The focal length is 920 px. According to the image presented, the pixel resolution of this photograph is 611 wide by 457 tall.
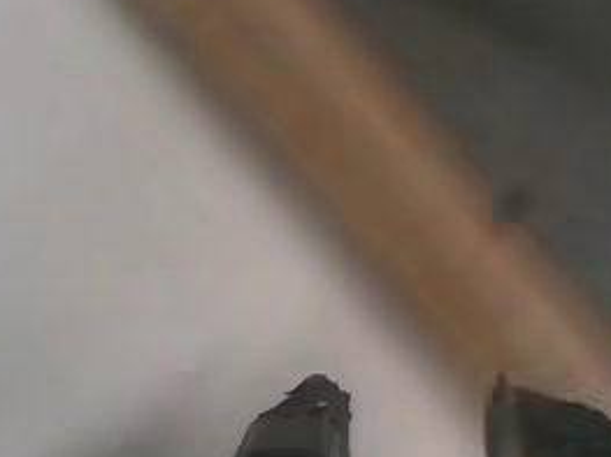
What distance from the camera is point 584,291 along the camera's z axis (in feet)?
0.464

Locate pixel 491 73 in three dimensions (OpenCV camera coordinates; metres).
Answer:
(0.029, -0.024, 0.146)

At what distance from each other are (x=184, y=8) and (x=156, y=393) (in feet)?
0.193

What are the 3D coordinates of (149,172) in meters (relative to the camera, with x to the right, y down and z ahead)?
(-0.024, -0.008, 0.143)

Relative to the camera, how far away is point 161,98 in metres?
0.149

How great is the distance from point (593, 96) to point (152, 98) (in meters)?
0.074

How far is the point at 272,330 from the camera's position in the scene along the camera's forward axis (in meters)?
0.141

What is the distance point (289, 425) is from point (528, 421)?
0.077 ft

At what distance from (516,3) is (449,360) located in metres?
0.062

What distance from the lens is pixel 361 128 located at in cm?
13.3

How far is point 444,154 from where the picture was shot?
0.445ft

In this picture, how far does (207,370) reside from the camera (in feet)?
0.434

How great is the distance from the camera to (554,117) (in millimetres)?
150

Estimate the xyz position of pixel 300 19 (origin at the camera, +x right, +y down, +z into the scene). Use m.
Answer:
(-0.001, -0.029, 0.134)

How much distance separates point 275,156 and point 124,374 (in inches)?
1.69

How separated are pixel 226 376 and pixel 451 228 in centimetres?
4.0

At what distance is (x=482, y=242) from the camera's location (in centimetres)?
13.6

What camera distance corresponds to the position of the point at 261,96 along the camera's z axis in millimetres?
139
